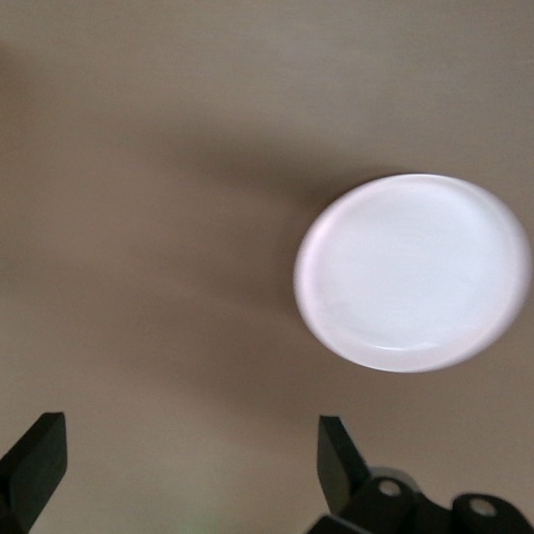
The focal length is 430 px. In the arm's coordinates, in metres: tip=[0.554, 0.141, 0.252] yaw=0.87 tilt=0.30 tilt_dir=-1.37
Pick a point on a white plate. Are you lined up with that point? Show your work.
White plate: pixel (413, 267)
Going straight down, the gripper lands at: (260, 239)
Offset right in the image ≈ 0.136 m
Offset up in the image ≈ -0.019 m
Image right, in the arm's axes = (cos(yaw), sin(yaw)) = (cos(0.87), sin(0.87)) = (0.645, 0.764)
Image up, in the arm's axes = (-sin(yaw), cos(yaw)) = (-0.764, 0.645)
Move = offset right × image right + offset up × image up = 0.136 × (0.645, 0.764) + (-0.019) × (-0.764, 0.645) = (0.102, 0.092) m
Goal = tip + move = (0.554, 0.141) + (0.102, 0.092) = (0.656, 0.233) m
Length of the move = √(0.102² + 0.092²) = 0.137 m
Lined up (within 0.02 m)? 0.137 ≥ 0.02, so no
